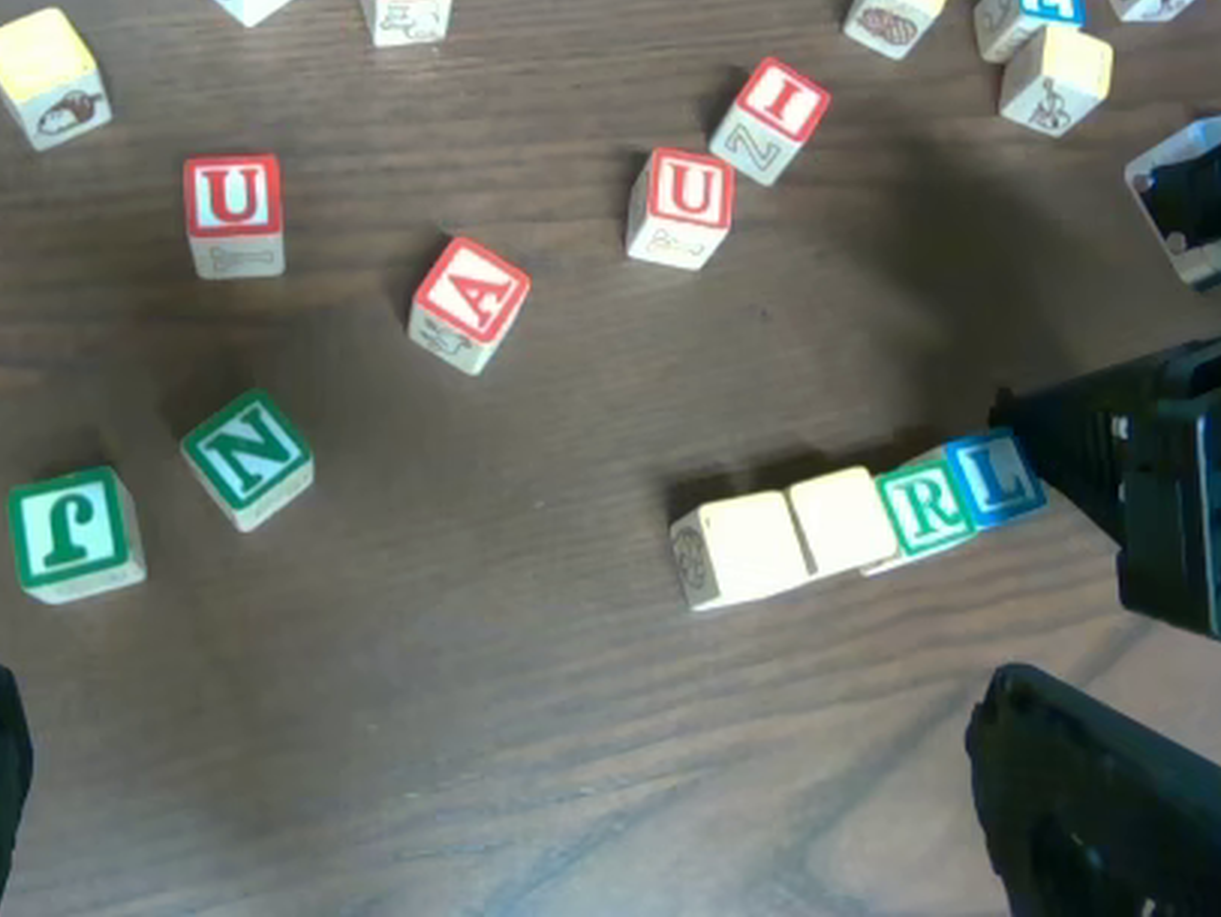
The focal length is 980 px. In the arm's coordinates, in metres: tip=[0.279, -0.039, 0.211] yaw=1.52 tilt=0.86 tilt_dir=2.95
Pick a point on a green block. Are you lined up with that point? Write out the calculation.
Green block: at (248, 449)
Going straight down, the gripper lands at: (367, 762)
Offset right in the picture ≈ -0.042 m
Offset up in the picture ≈ 0.085 m
Picture right, in the arm's axes = (cos(yaw), sin(yaw)) = (cos(1.52), sin(1.52)) = (0.051, 0.999)
Picture up, in the arm's axes = (-sin(yaw), cos(yaw)) = (-0.999, 0.051)
Move = offset right × picture right + offset up × picture up = -0.042 × (0.051, 0.999) + 0.085 × (-0.999, 0.051) = (-0.087, -0.038) m
Goal = tip + move = (0.279, -0.039) + (-0.087, -0.038) = (0.192, -0.077) m
Length of the move = √((-0.087)² + (-0.038)²) = 0.095 m
Lined up (within 0.02 m)? 0.095 ≥ 0.02, so no
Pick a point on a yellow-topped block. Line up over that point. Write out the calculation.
Yellow-topped block: at (34, 49)
Going straight down, the gripper lands at: (367, 762)
Offset right in the picture ≈ -0.126 m
Offset up in the picture ≈ 0.218 m
Picture right, in the arm's axes = (cos(yaw), sin(yaw)) = (cos(1.52), sin(1.52)) = (0.051, 0.999)
Picture up, in the arm's axes = (-sin(yaw), cos(yaw)) = (-0.999, 0.051)
Move = offset right × picture right + offset up × picture up = -0.126 × (0.051, 0.999) + 0.218 × (-0.999, 0.051) = (-0.224, -0.115) m
Goal = tip + move = (0.279, -0.039) + (-0.224, -0.115) = (0.055, -0.154) m
Length of the move = √((-0.224)² + (-0.115)²) = 0.252 m
Lined up to begin with (within 0.02 m)? 0.252 ≥ 0.02, so no
